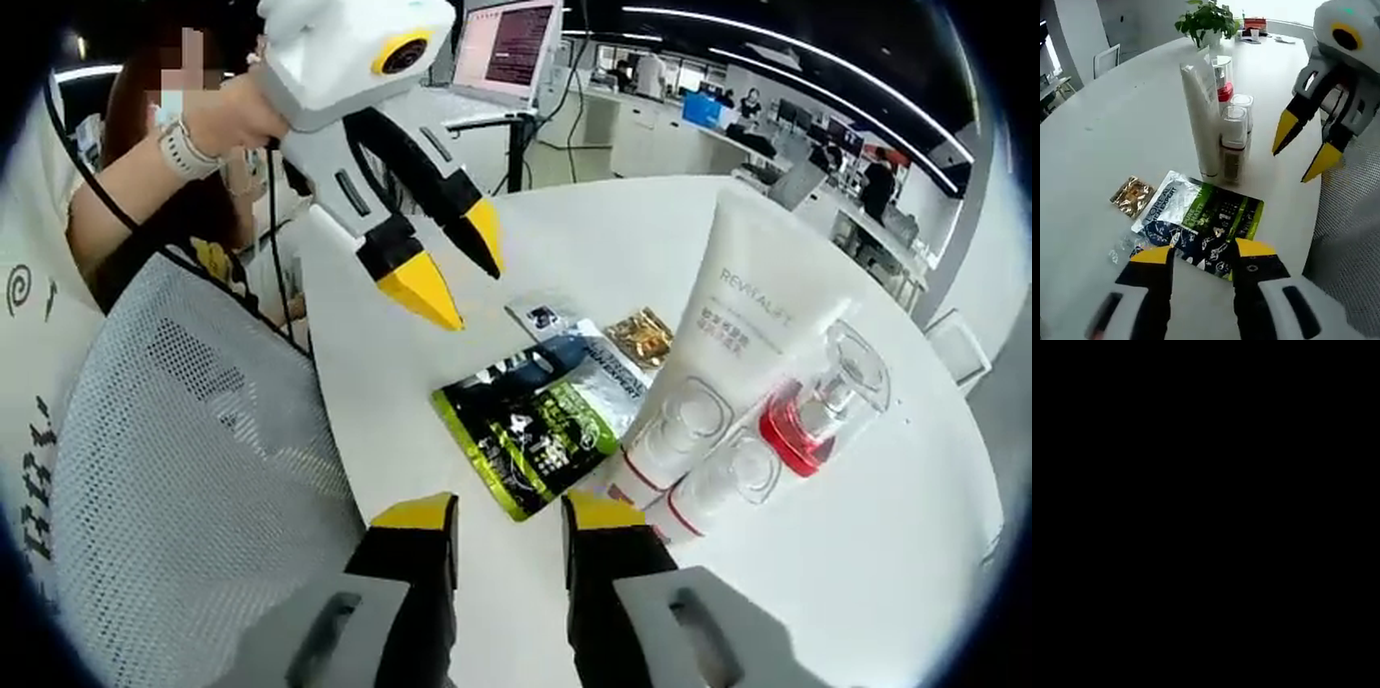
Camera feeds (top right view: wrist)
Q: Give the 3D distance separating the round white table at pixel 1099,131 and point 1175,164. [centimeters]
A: About 28.1 cm
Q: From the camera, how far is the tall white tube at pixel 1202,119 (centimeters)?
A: About 15.8 cm
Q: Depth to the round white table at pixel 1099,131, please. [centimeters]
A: About 39.4 cm
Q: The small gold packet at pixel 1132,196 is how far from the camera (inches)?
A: About 10.2 in
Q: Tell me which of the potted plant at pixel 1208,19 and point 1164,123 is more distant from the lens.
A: The potted plant at pixel 1208,19
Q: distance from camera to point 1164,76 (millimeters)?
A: About 580 mm
